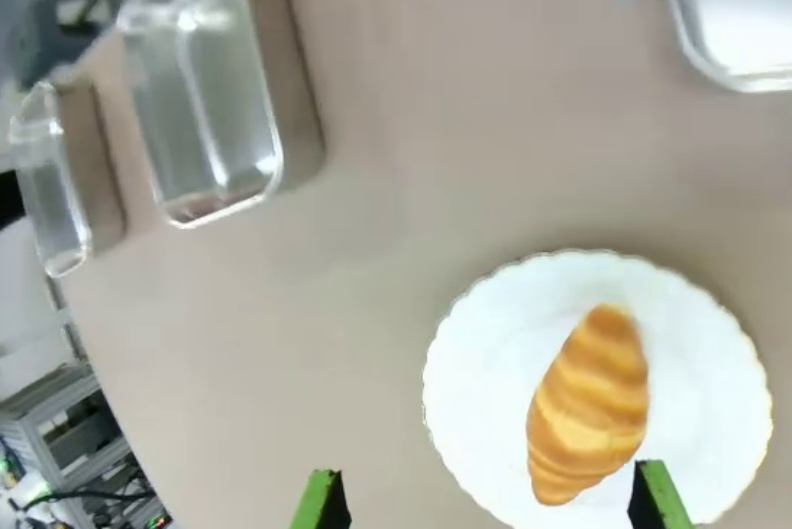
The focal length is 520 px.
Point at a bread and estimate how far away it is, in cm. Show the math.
Pixel: (588, 400)
Endpoints: (530, 405), (647, 405)
Span in the image = 647 - 530 = 117 px
Real span ~ 6.7 cm
Depth = focal length * real span / span in the image = 520 * 6.7 / 117 = 29.8 cm
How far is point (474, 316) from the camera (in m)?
0.31
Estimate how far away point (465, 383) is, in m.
0.34
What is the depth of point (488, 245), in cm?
30.6
